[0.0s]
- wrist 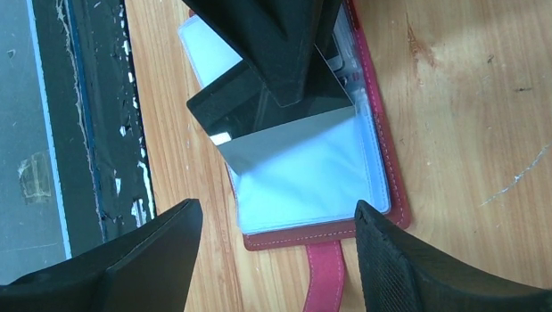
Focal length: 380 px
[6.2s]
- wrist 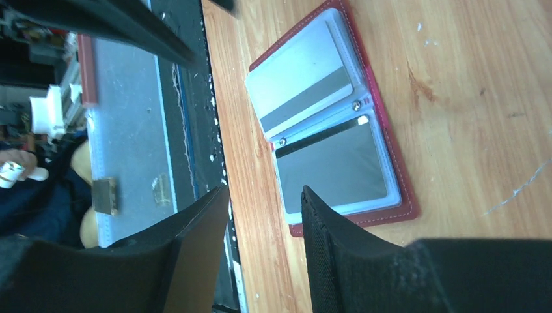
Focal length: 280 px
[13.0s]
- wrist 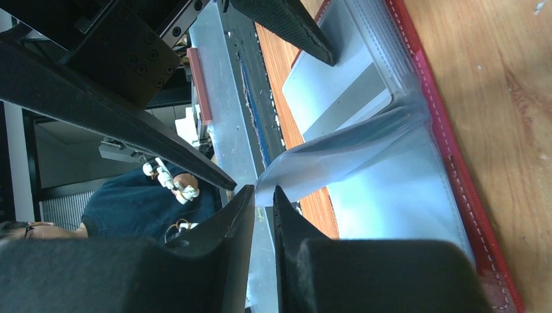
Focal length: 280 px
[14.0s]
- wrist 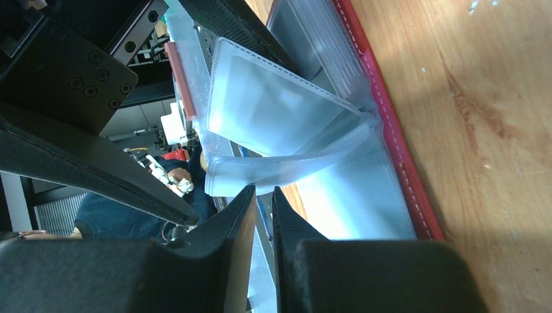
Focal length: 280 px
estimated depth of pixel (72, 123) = 0.13 m
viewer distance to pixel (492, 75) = 0.07 m
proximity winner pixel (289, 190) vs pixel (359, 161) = Pixel (359, 161)
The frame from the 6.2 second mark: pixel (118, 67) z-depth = 0.53 m
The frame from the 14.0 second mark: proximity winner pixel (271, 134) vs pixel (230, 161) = Pixel (230, 161)
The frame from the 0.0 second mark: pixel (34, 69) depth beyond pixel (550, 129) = 0.21 m
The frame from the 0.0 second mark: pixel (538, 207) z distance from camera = 0.16 m
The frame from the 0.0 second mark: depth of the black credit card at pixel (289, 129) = 0.21 m
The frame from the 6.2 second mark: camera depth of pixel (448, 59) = 0.15 m
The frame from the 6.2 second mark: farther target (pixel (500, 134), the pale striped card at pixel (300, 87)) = The pale striped card at pixel (300, 87)
